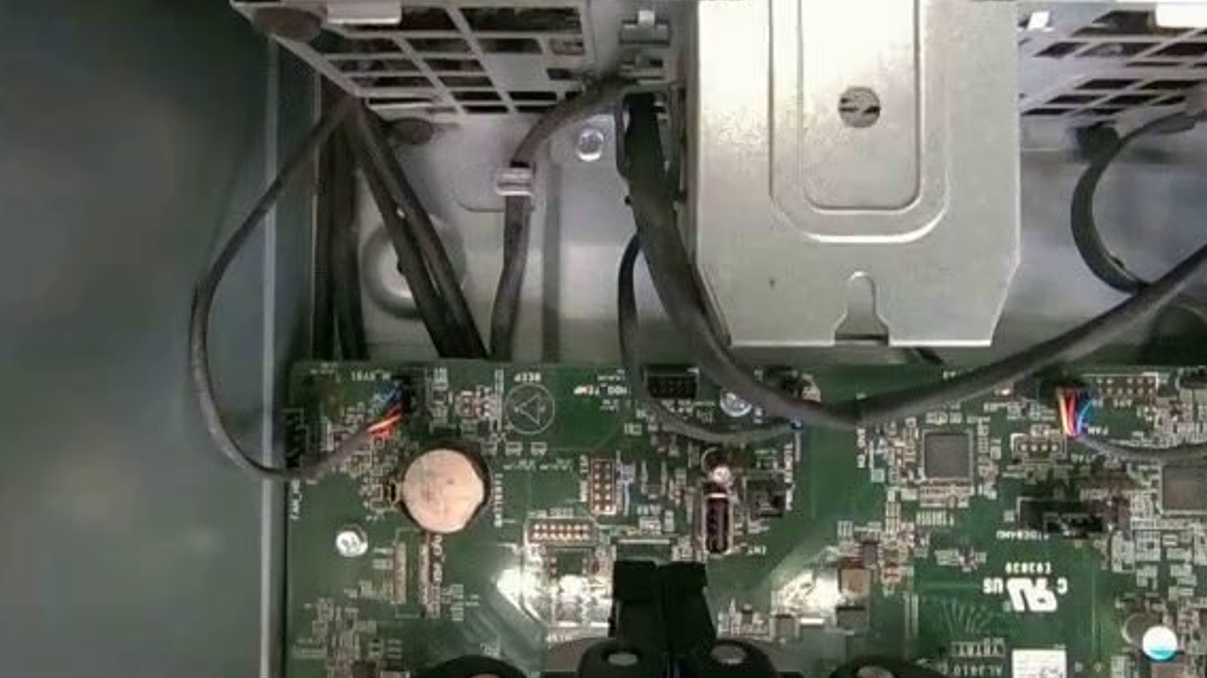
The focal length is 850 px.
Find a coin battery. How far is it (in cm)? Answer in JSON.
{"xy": [445, 485], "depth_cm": 20.1}
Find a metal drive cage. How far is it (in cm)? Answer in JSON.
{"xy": [848, 73], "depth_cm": 12.6}
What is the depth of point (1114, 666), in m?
0.203
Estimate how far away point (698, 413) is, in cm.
20.7
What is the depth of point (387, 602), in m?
0.207
